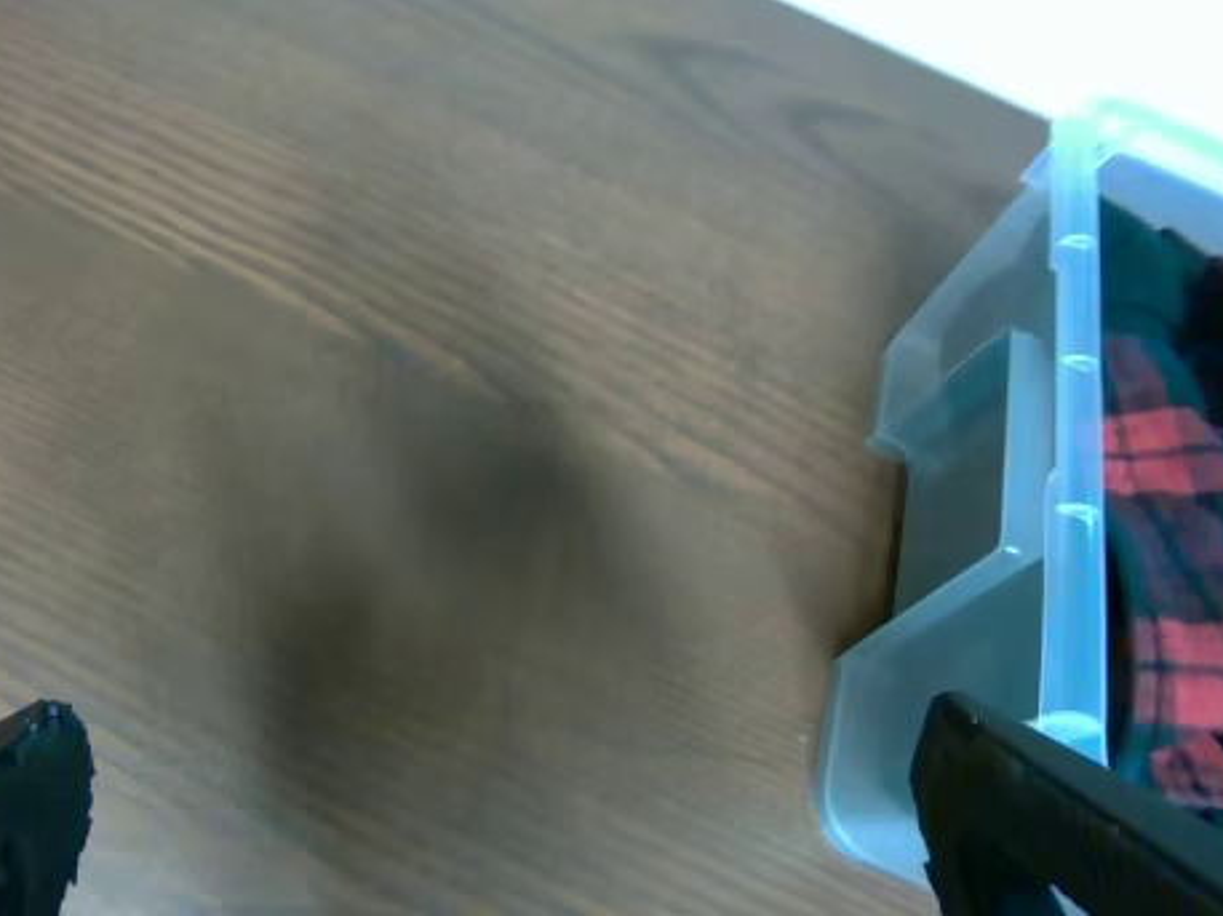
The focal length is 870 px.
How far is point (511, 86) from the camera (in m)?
0.44
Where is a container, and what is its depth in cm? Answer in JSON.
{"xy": [992, 634], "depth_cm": 24.7}
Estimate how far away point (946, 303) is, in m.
0.37
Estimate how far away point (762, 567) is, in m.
0.35
